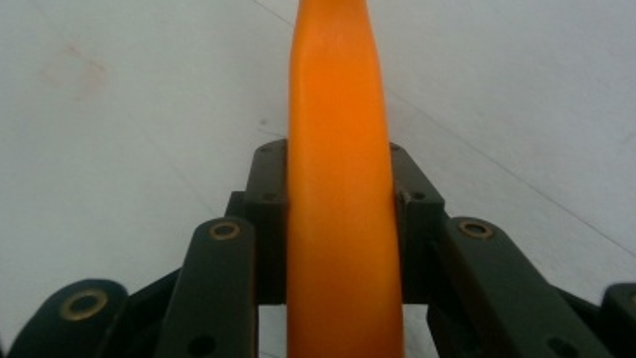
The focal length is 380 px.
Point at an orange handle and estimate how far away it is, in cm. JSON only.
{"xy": [343, 296], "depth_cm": 7.2}
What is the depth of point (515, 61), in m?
0.158
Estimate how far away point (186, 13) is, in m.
0.218
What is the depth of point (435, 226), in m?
0.077
